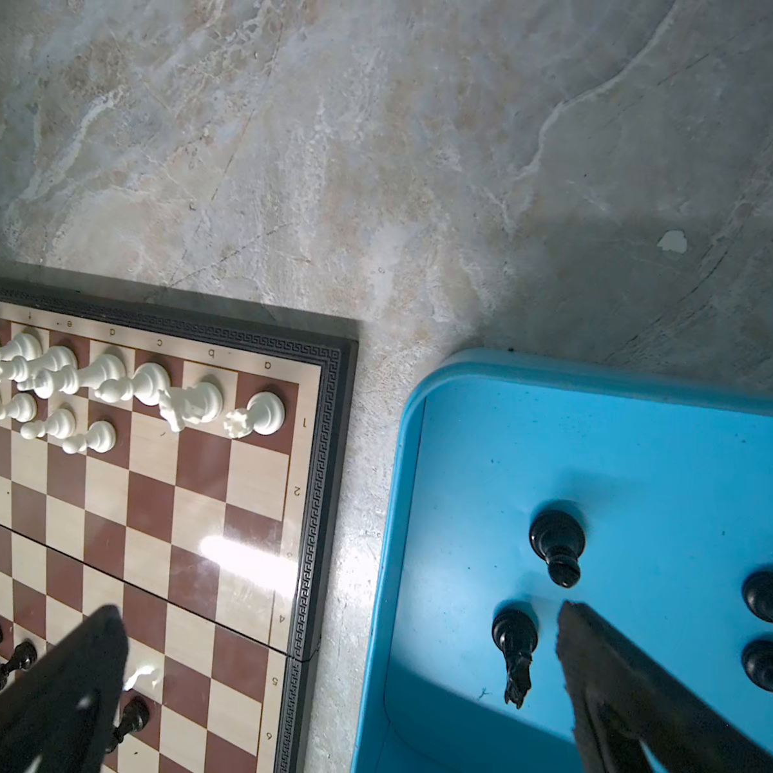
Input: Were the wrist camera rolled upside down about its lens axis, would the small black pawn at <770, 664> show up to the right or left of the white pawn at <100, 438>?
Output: left
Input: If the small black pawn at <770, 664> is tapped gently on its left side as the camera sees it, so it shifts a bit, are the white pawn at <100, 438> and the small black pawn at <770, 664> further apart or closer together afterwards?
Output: further apart
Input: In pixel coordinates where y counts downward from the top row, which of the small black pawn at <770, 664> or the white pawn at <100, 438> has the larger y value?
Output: the small black pawn
